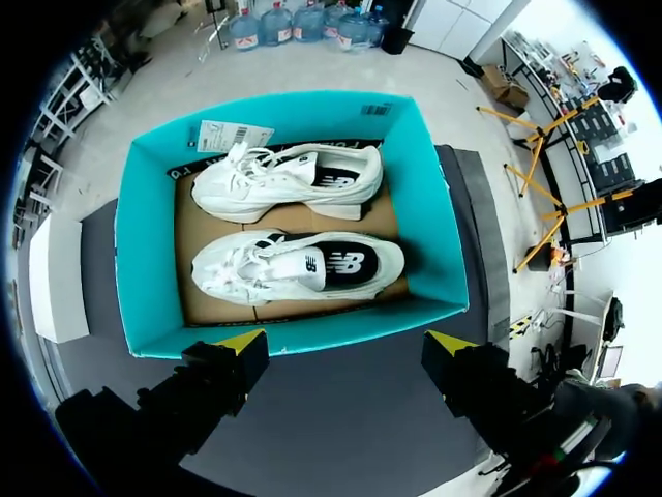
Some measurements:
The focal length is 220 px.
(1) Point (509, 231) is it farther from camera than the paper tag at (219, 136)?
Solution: Yep.
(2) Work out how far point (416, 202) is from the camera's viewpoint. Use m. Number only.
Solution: 0.285
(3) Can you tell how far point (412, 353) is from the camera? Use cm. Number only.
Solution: 35.4
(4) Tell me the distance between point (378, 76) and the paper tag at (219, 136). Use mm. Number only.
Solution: 1737
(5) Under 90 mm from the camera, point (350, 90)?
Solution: Nope.
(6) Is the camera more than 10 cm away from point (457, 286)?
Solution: Yep.
